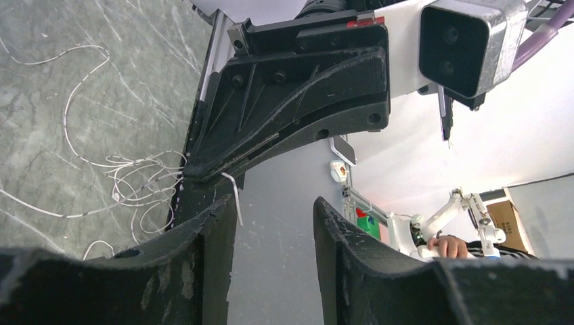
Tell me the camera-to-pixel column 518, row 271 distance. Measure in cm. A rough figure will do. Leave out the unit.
3
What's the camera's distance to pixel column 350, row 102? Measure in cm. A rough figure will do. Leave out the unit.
17
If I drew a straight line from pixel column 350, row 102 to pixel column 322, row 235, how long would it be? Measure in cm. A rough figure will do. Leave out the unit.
9
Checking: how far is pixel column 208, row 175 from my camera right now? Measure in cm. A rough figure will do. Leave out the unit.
15
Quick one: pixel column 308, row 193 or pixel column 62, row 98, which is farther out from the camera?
pixel column 308, row 193
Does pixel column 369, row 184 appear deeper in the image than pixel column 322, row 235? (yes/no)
yes
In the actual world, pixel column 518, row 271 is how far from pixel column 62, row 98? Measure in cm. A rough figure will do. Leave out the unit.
45
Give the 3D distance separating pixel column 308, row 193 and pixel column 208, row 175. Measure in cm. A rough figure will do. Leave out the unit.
57
